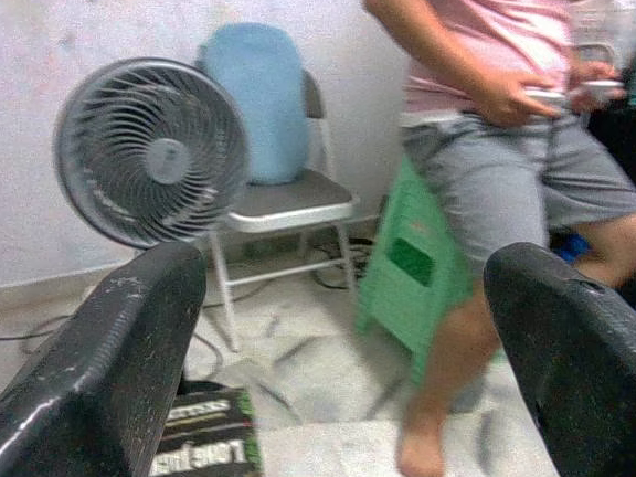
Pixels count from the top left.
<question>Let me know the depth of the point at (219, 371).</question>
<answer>About 1164 millimeters from the camera.</answer>
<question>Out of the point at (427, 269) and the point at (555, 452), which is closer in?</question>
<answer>The point at (555, 452) is closer.</answer>
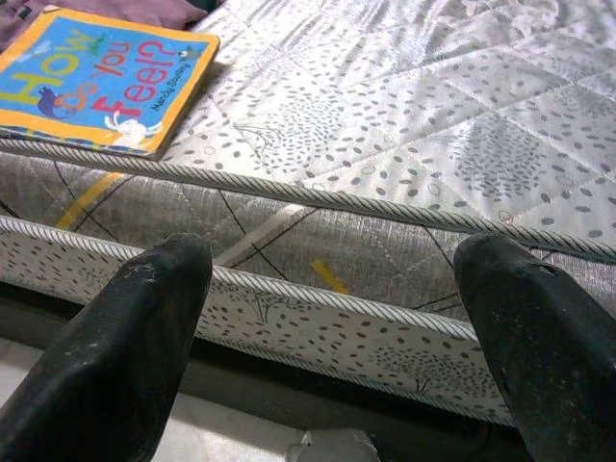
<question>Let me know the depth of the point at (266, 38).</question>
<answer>About 452 millimeters from the camera.</answer>
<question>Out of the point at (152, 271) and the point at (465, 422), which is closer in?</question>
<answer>The point at (152, 271) is closer.</answer>
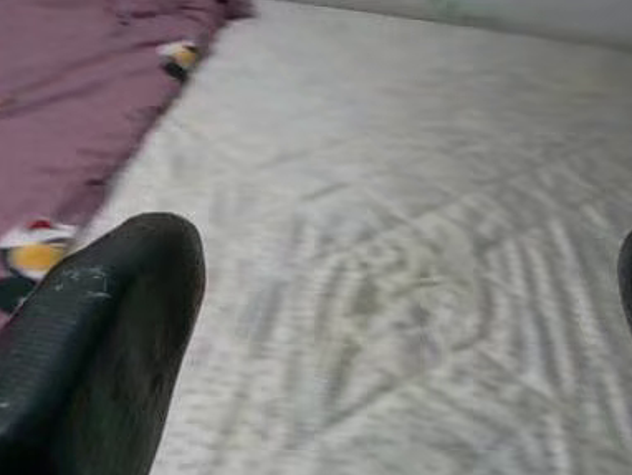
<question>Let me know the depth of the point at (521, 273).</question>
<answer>About 735 millimeters from the camera.</answer>
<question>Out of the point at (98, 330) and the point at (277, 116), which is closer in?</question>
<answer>The point at (98, 330) is closer.</answer>
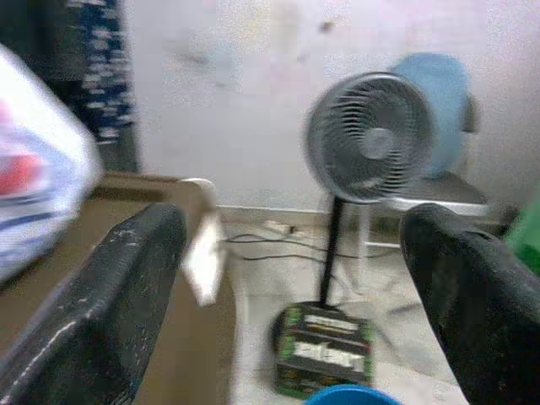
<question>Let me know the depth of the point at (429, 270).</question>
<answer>About 85 millimeters from the camera.</answer>
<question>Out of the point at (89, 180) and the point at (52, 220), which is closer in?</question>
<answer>The point at (52, 220) is closer.</answer>
